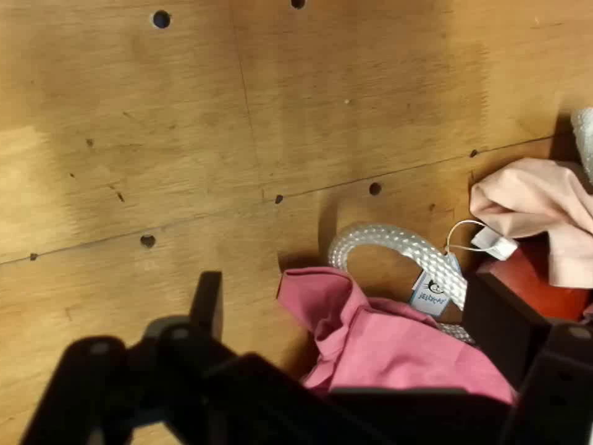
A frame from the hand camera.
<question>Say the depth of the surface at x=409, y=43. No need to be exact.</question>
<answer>approximately 12 inches</answer>
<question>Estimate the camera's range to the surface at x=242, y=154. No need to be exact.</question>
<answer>approximately 11 inches</answer>
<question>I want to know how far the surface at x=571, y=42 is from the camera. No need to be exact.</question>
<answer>approximately 13 inches</answer>
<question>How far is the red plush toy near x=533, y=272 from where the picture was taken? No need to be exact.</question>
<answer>approximately 13 inches</answer>
